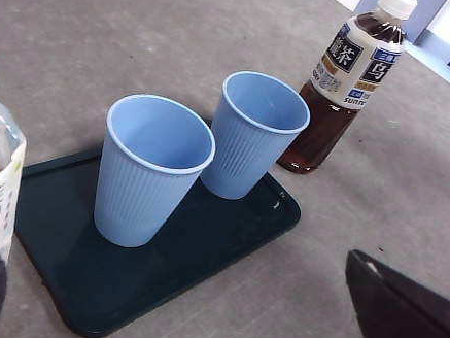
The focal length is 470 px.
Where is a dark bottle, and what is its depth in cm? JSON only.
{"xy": [368, 45], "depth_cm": 42.0}
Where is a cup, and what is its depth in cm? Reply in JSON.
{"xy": [253, 138], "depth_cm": 40.4}
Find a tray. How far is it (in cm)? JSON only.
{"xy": [104, 284], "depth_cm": 36.2}
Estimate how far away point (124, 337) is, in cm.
34.1
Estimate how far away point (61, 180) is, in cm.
42.1
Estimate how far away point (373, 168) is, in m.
0.602
